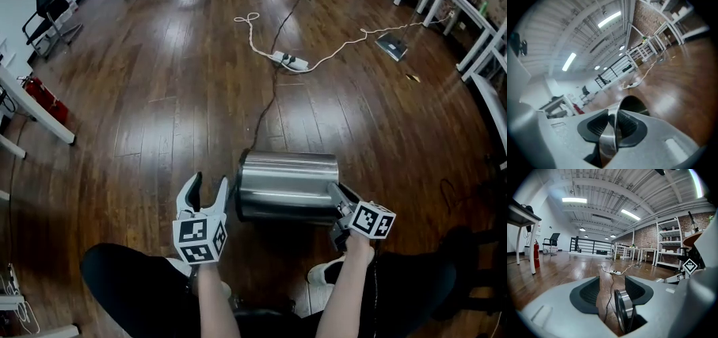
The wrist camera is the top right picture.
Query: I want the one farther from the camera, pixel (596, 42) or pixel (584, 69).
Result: pixel (584, 69)
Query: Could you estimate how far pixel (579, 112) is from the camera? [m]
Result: 1.12
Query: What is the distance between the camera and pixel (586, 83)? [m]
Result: 4.19
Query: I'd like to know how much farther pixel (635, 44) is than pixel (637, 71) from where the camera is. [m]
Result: 2.23
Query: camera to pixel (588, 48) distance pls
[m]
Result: 2.60
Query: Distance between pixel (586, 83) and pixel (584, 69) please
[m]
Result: 1.80
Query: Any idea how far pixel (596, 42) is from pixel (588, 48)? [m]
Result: 0.70
